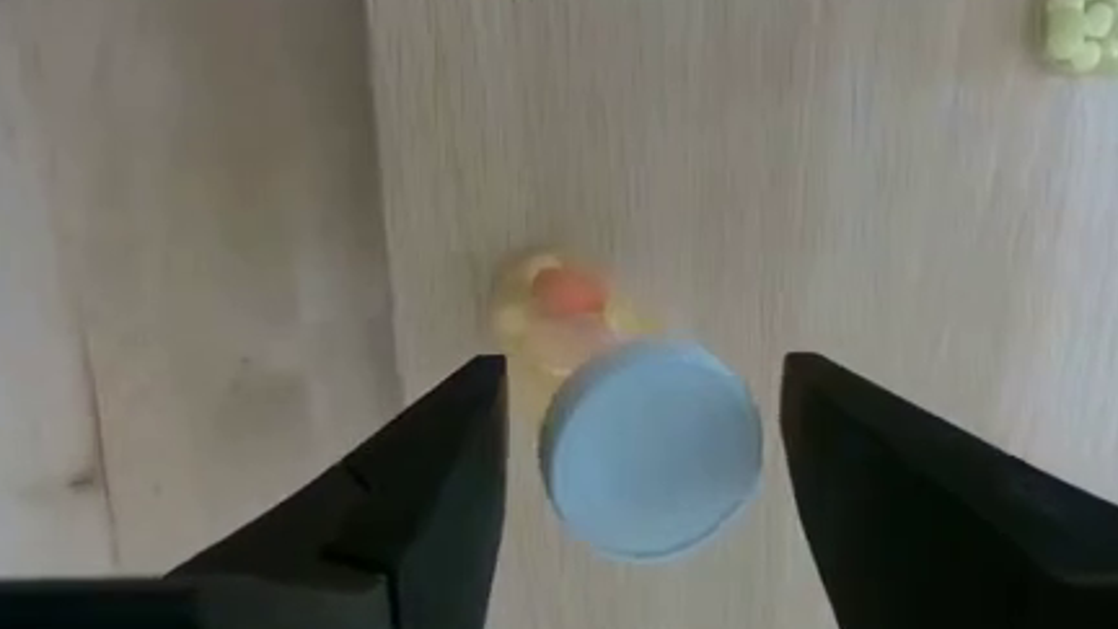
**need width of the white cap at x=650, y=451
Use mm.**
26 millimetres

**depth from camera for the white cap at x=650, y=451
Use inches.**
3.8 inches

